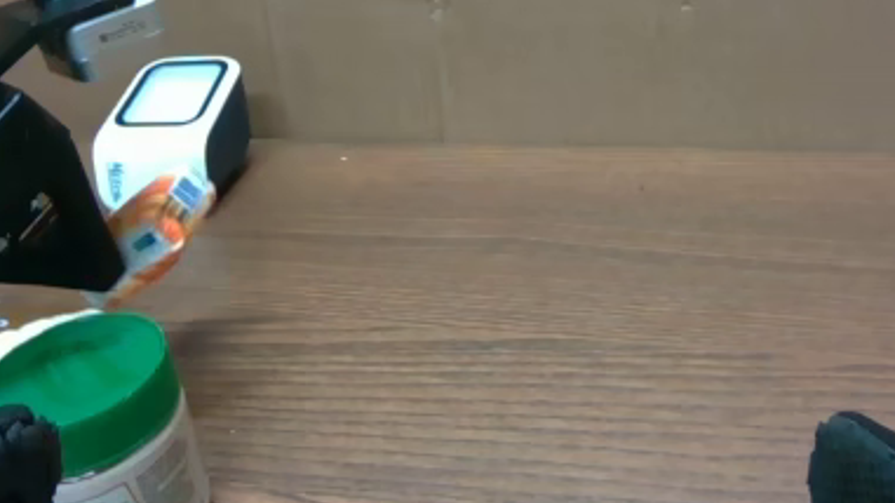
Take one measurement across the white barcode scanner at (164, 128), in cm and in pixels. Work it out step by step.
True size ≈ 11.4 cm
Opposite edges: (94, 140), (247, 116)
Size in the image = √((247 − 94)² + (140 − 116)²) = 155 px
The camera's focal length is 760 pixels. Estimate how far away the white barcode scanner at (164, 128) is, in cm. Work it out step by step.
Depth = focal length × true size ÷ size in the image = 760 × 11.4 ÷ 155 = 55.9 cm
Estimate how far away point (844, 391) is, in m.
0.354
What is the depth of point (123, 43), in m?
0.302
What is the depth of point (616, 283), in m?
0.448
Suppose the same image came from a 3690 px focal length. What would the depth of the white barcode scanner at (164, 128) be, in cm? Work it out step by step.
Depth = focal length × true size ÷ size in the image = 3690 × 11.4 ÷ 155 = 271.4 cm
